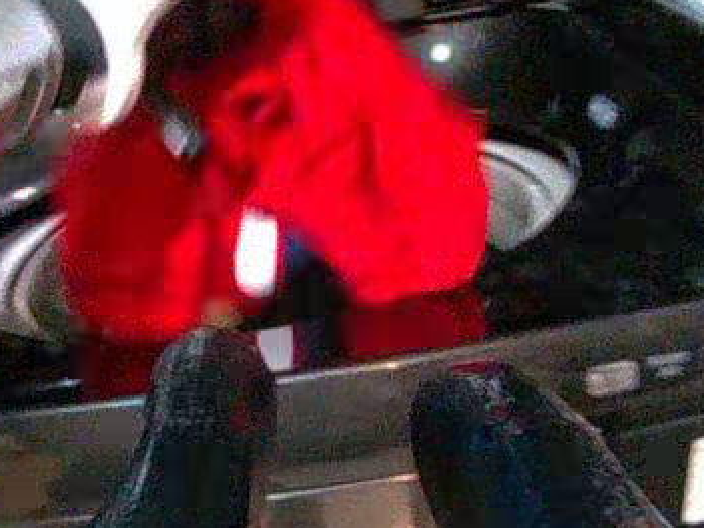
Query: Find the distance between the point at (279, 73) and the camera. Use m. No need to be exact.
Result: 0.40 m.
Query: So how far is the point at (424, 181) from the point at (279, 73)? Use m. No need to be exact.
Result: 0.09 m.
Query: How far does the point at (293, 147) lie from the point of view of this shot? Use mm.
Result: 408 mm.
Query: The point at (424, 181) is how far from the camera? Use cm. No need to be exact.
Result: 41 cm.
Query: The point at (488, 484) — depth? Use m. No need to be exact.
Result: 0.08 m.
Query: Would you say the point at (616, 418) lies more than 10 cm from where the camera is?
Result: Yes.
